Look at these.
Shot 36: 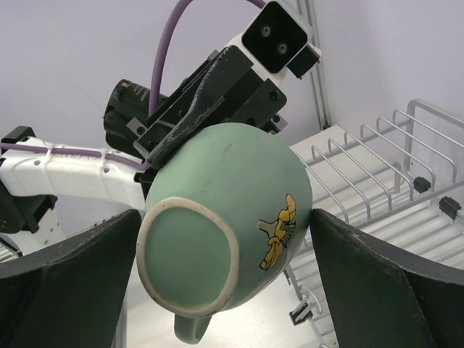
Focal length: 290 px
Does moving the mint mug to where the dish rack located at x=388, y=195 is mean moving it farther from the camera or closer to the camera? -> farther
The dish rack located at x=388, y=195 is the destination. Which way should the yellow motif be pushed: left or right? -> right
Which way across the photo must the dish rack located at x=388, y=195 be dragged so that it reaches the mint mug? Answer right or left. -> left
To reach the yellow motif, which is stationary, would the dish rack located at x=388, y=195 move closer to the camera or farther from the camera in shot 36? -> closer
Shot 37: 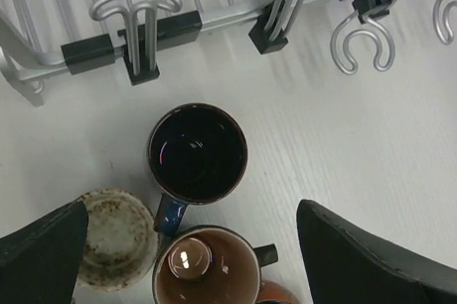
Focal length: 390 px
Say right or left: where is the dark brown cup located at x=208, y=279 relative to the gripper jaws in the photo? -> right
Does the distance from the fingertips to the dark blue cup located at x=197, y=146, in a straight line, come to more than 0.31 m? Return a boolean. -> false
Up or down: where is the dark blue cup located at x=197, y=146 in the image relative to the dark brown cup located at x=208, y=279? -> up
